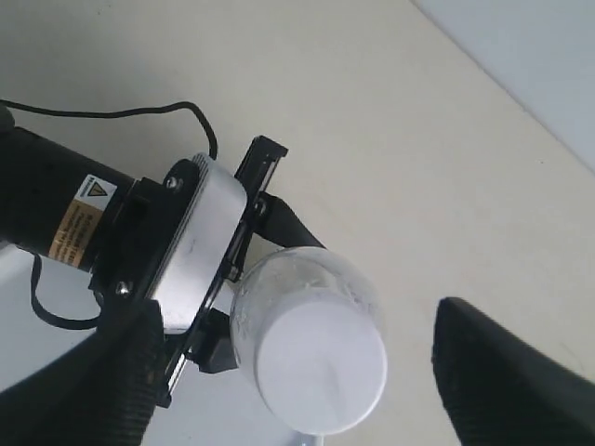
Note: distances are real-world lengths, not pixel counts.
A straight line from pixel (128,419) to pixel (193,281) would be 0.100m long.
The direct distance between pixel (125,368) and pixel (590,43) works out to 0.367m.
Pixel (245,149) appears at a camera distance of 0.388m.
Measured point to point, pixel (245,149) and pixel (244,81) are 0.063m apart.
Of pixel (244,81) and pixel (128,419), the one with the larger depth is pixel (244,81).
Of pixel (125,368) and pixel (193,281), the shallower in depth is pixel (125,368).
In this image, the depth of pixel (590,43) is roughly 0.324m.
Pixel (102,393) lies at roughly 0.078m from the camera.
